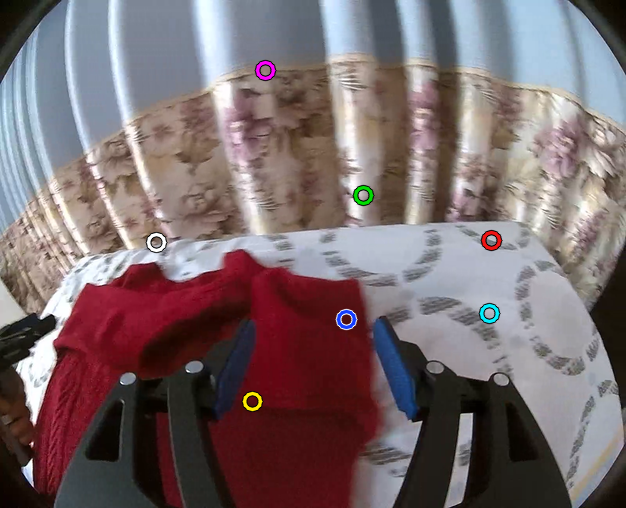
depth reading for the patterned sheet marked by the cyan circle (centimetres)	19.8
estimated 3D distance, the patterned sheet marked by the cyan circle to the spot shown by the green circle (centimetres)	28.0
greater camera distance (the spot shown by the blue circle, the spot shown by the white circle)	spot shown by the white circle
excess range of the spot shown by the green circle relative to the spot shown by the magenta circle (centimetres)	10.9
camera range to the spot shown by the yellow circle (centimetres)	15.0
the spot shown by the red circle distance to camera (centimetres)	28.1
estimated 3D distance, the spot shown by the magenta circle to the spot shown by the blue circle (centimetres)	37.7
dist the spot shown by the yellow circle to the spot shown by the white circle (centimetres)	64.2
